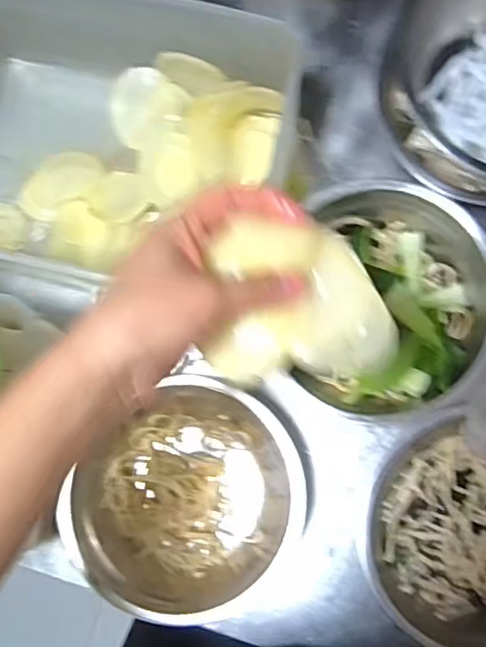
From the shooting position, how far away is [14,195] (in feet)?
2.082

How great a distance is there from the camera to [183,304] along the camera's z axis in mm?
294

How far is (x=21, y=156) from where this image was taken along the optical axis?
62.8 centimetres

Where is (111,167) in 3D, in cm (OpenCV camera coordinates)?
(-11.6, -13.5, 59.4)

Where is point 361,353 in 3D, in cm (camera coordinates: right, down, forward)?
(6.5, 1.8, 33.8)

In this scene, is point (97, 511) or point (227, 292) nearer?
point (227, 292)

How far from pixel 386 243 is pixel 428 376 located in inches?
4.83

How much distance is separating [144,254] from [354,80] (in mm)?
360

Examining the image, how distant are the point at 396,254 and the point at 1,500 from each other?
378mm

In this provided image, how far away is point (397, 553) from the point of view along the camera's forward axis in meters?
0.491

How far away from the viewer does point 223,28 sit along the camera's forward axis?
537 millimetres

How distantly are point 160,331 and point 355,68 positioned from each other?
405 millimetres

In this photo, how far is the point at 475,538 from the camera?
483 millimetres

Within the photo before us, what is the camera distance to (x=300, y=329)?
1.106 feet

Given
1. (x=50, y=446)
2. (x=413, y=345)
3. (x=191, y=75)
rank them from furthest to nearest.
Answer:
1. (x=191, y=75)
2. (x=413, y=345)
3. (x=50, y=446)

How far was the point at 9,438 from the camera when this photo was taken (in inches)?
10.90

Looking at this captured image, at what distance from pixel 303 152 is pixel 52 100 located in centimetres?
23.9

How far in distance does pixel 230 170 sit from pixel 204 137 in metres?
0.033

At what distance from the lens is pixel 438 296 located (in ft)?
1.732

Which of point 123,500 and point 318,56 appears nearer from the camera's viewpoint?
point 123,500

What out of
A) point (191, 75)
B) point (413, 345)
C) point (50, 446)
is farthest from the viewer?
point (191, 75)

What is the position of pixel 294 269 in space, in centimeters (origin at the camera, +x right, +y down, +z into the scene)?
(2.8, -2.7, 33.4)
